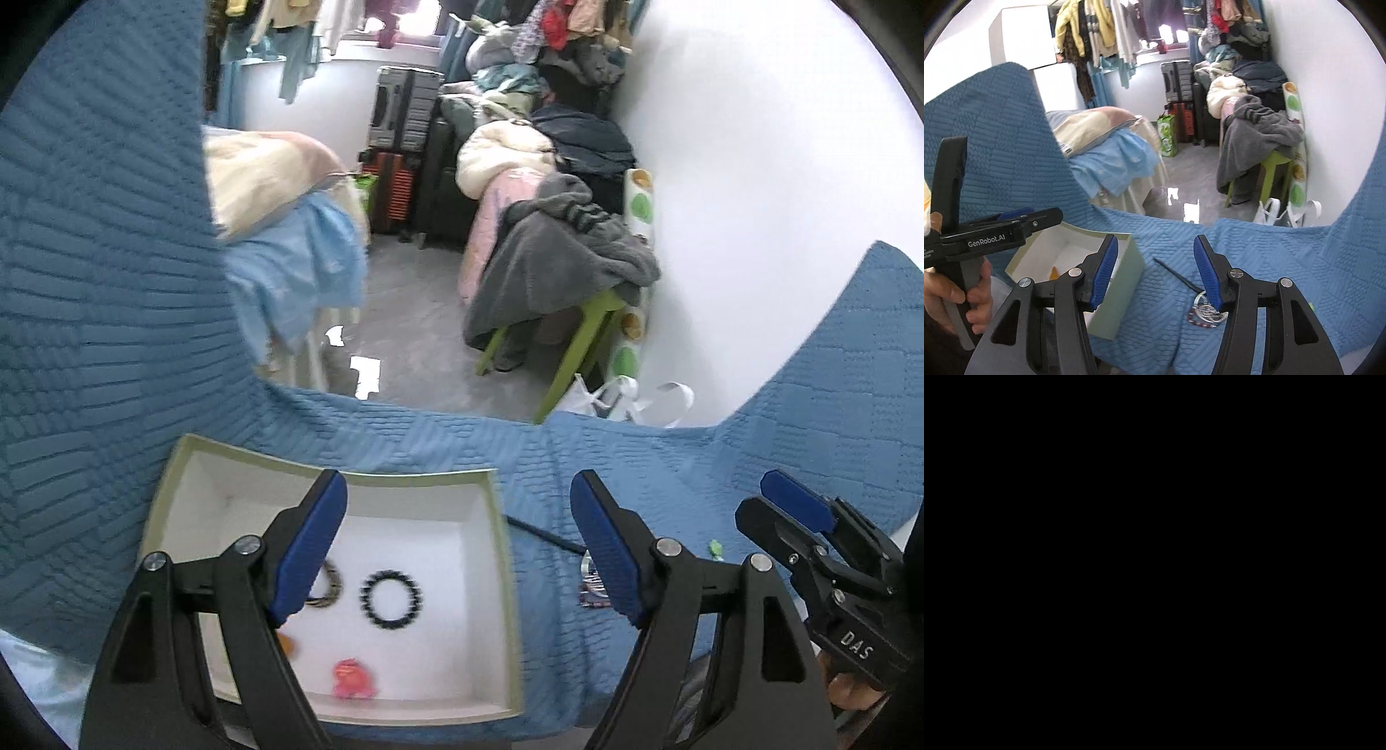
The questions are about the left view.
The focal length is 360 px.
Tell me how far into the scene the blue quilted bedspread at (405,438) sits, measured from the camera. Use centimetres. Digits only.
38.3

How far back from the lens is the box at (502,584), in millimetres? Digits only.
204

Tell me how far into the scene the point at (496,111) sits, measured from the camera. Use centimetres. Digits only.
107.4

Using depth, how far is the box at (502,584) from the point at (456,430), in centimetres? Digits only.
22.0

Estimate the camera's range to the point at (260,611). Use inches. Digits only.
2.0

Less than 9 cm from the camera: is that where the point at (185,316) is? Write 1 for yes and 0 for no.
0

